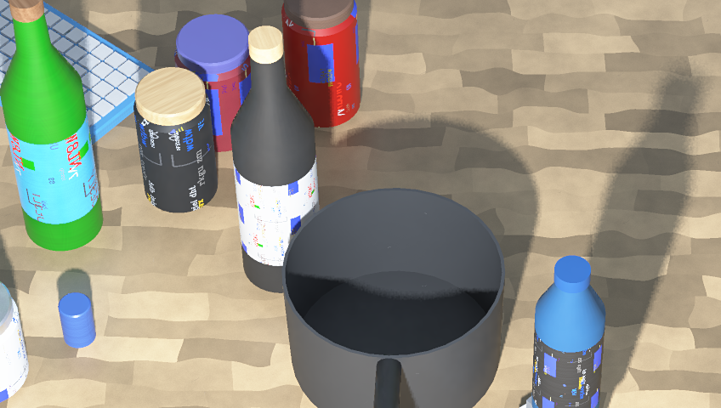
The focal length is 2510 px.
<question>please estimate depth for the spot at pixel (303,210)</question>
<answer>2.31 meters.</answer>
<question>please estimate depth for the bottle at (49,137)</question>
<answer>2.31 meters.</answer>
<question>please estimate depth for the spot at pixel (557,354)</question>
<answer>2.10 meters.</answer>
<question>please estimate depth for the cylinder at (76,320)</question>
<answer>2.31 meters.</answer>
<question>please estimate depth for the spot at pixel (439,391)</question>
<answer>2.23 meters.</answer>
